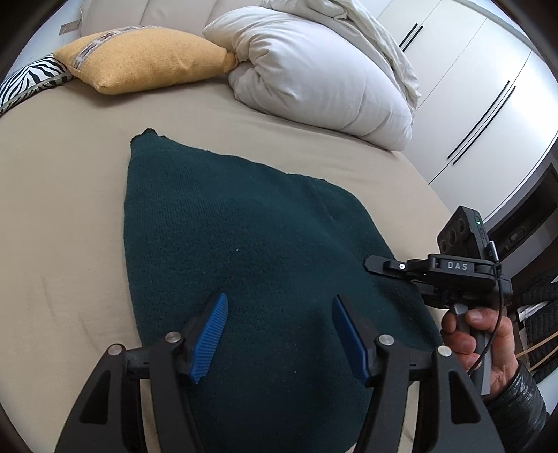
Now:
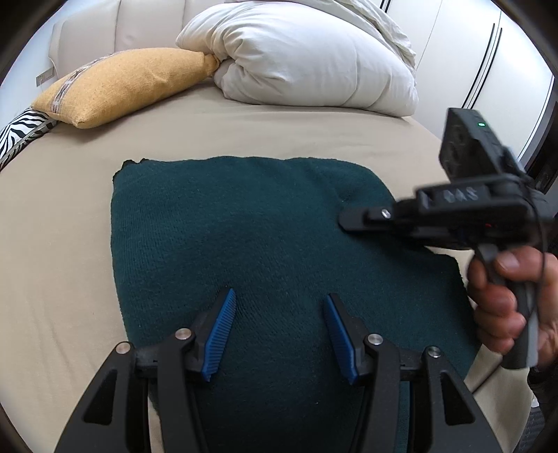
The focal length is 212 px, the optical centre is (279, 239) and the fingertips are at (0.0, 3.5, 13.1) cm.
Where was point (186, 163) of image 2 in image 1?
[204, 152]
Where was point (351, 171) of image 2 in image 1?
[339, 194]
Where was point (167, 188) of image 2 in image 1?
[189, 166]
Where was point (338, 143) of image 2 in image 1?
[328, 164]
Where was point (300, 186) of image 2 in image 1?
[297, 198]
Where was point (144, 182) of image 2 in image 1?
[167, 154]
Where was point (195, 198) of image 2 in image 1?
[214, 181]
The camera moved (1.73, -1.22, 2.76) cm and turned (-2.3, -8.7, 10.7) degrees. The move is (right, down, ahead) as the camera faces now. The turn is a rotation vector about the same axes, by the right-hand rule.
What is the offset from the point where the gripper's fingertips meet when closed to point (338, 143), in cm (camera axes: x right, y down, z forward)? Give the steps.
Same point in image 1: (328, 164)
Lens distortion: too large to triangulate
Depth ≈ 28.7 cm
Right of the camera ≈ 8.9 cm
Down from the camera ≈ -14.4 cm
From the fingertips = (right, down, depth) − fingertips = (8.9, -14.4, 28.7) − (0.0, 3.5, 13.1) = (8.9, -17.9, 15.6) cm
Would the fingertips close on that exact spot? no
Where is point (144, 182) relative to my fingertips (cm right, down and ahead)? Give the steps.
Same point in image 1: (167, 154)
Lens distortion: large, but it has little effect on this depth
With the camera's turn undone = (167, 154) rotated by (2.3, 8.7, -10.7) degrees = (191, 169)
Disparity in x = 191 − 144 = 47 px
Pixels from centre = 191 − 279 = -88 px
Depth = (focal length × move right − pixels from centre × move ahead) ÷ disparity = (212 × 1.73 − (-88) × 2.76) ÷ 47 = (366.76 − (-242.88)) ÷ 47 = 609.64 ÷ 47 = 13.0 cm
Right of the camera ≈ -10.0 cm
Down from the camera ≈ -4.2 cm
From the fingertips = (right, down, depth) − fingertips = (-10.0, -4.2, 13.0) − (0.0, 3.5, 13.1) = (-10.0, -7.7, -0.1) cm
Would the fingertips close on that exact spot? no
